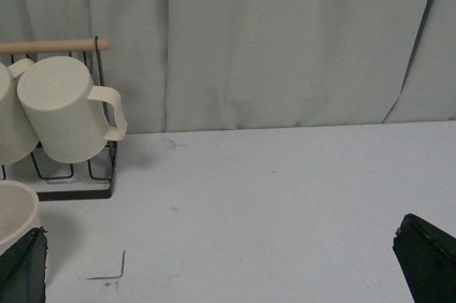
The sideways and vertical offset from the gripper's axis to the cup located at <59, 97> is 11.6 centimetres left and 10.8 centimetres down.
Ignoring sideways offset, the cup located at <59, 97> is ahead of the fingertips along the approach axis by 30.2 centimetres.
